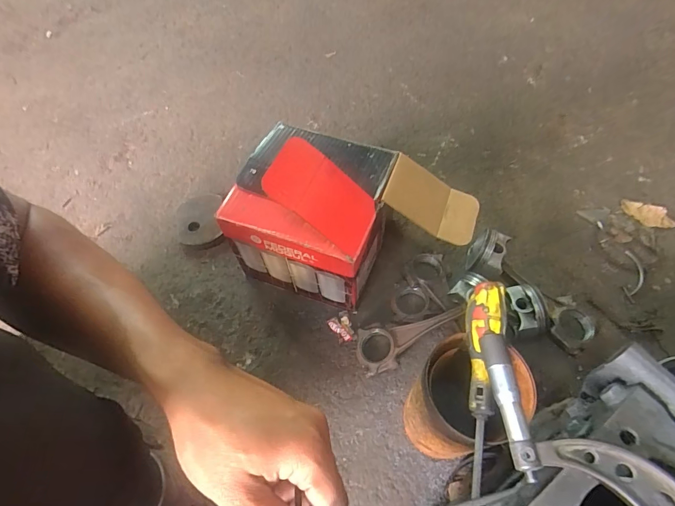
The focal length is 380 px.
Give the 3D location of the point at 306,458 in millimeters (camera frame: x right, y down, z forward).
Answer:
(-18, 116, 217)

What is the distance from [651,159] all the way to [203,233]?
2.719 ft

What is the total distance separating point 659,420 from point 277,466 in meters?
0.247

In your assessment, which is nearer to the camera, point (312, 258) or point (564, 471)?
point (564, 471)

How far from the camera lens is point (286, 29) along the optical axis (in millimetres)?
1015

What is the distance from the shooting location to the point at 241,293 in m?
0.621

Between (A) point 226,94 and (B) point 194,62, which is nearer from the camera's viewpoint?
(A) point 226,94

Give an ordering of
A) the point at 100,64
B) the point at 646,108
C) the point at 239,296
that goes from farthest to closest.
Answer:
the point at 100,64 > the point at 646,108 > the point at 239,296

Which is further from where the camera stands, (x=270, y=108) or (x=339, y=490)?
(x=270, y=108)

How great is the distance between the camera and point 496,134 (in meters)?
0.771

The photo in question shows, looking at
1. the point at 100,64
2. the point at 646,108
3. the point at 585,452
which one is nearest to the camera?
the point at 585,452

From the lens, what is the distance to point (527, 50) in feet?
2.952

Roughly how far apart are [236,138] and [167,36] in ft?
1.630

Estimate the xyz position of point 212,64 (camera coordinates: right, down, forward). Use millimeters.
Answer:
(-316, -476, 972)

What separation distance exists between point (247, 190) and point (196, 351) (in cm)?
31.4

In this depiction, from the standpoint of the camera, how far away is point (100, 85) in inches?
37.79

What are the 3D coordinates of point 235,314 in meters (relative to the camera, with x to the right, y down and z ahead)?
(-0.161, 0.097, 0.606)

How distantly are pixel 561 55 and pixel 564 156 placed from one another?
12.46 inches

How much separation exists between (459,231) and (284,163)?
0.258 metres

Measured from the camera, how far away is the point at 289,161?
446 millimetres

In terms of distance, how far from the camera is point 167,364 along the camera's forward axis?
0.239 m

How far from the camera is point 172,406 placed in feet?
0.743

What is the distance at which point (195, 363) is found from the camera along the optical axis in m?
0.246
